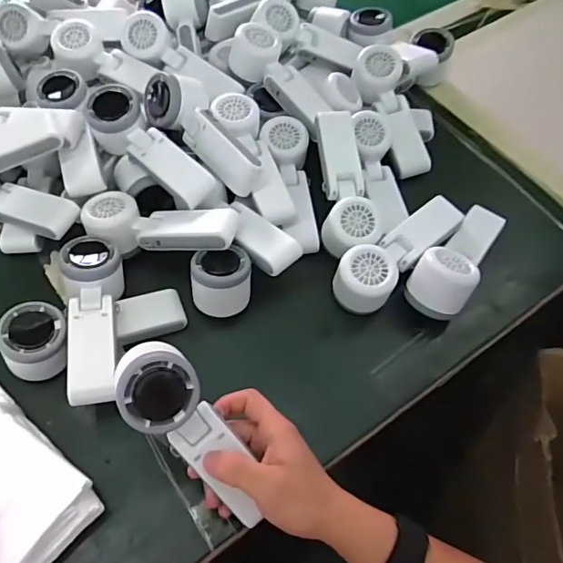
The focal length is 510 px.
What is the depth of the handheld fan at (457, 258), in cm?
53.4
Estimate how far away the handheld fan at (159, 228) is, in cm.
52.5
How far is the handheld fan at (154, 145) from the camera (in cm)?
53.1
